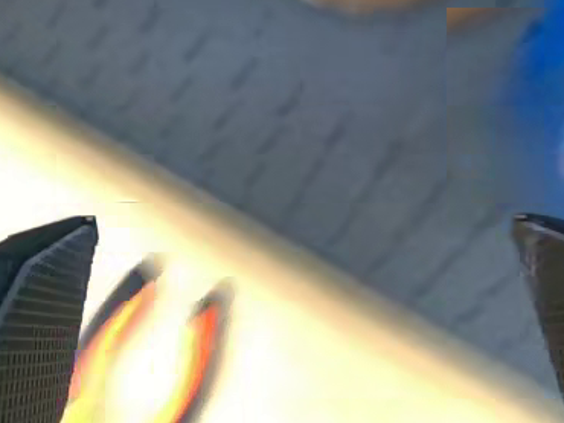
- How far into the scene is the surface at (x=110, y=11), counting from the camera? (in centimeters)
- about 27.1 cm
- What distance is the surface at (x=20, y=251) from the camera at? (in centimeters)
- about 7.6 cm
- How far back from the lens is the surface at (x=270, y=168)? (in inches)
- about 11.4 in
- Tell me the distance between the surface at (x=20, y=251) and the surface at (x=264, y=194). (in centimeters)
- about 21.7 cm
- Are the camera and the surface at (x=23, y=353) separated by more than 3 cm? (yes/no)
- yes
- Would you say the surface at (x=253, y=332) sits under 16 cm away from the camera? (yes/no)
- no
